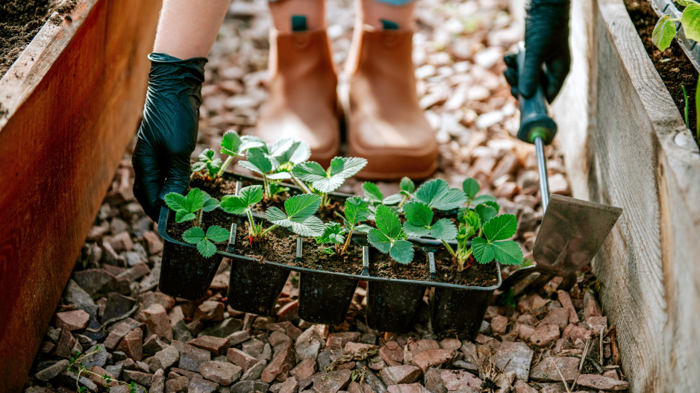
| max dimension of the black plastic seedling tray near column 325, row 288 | 30.0 centimetres |
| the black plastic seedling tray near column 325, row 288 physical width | 11.8 centimetres |
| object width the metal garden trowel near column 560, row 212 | 6.9 centimetres |
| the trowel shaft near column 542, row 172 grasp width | 0.9 centimetres |
